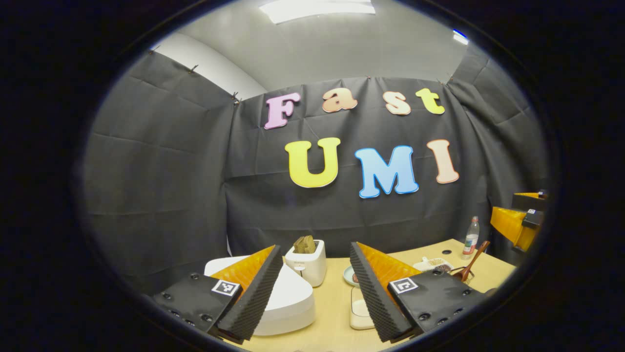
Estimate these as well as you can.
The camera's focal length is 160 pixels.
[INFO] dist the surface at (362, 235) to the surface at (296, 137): 82 cm
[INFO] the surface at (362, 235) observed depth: 80 cm
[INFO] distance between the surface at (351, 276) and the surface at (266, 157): 96 cm
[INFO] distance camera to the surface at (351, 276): 54 cm
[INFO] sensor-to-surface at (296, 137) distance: 102 cm
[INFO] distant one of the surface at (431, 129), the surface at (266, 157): the surface at (266, 157)
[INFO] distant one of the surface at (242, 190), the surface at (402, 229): the surface at (242, 190)
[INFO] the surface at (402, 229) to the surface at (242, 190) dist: 108 cm
